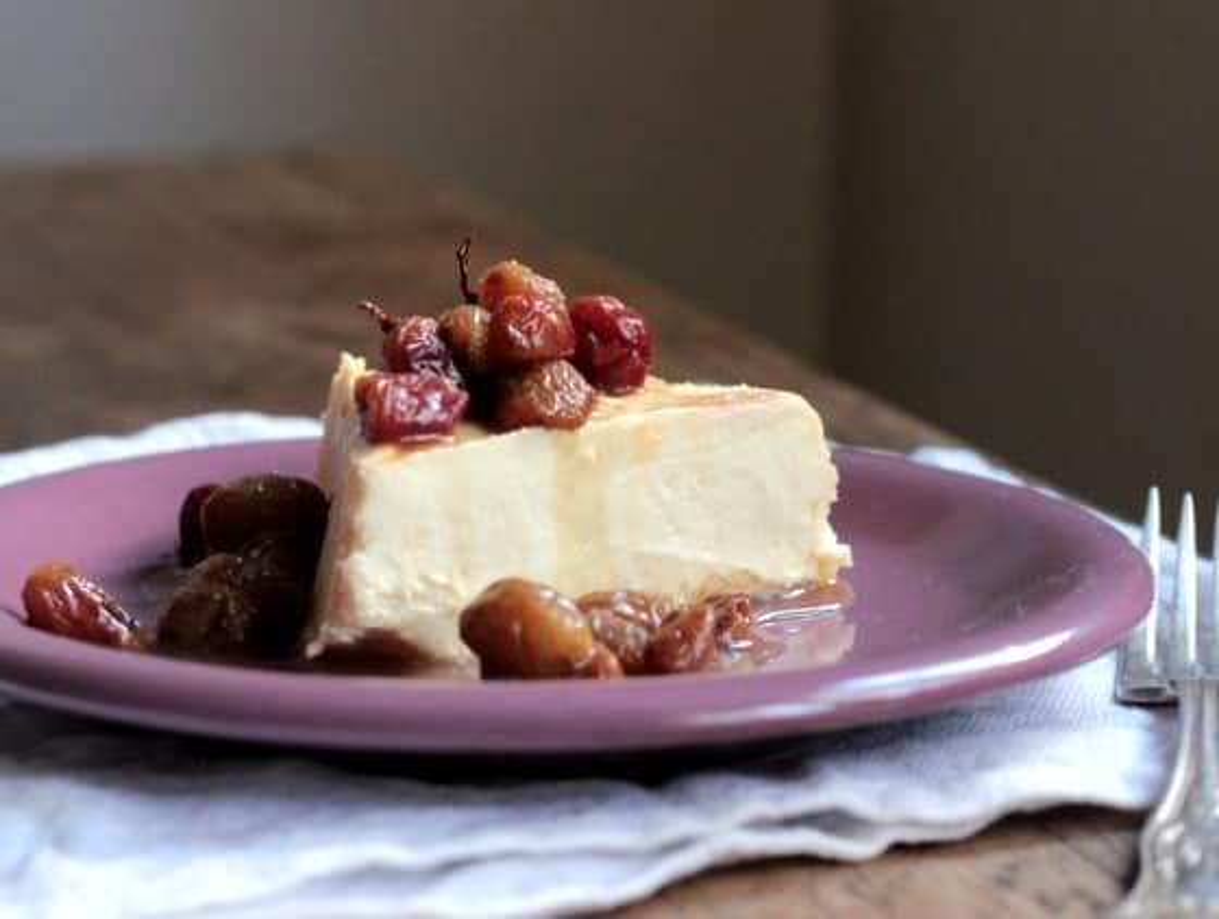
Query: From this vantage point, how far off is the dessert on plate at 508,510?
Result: Around 58.8 cm.
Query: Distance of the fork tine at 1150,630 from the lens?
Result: Around 58.5 cm.
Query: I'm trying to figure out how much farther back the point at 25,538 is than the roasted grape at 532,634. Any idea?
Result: Around 9.2 cm.
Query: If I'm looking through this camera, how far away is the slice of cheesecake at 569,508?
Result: Around 59.5 cm.
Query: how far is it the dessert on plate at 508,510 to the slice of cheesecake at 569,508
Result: Around 1.3 cm.
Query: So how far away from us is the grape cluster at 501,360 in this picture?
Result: Around 58.4 cm.
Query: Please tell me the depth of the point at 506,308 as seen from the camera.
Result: Around 58.9 cm.
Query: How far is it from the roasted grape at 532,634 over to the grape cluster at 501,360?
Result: Around 6.8 cm.
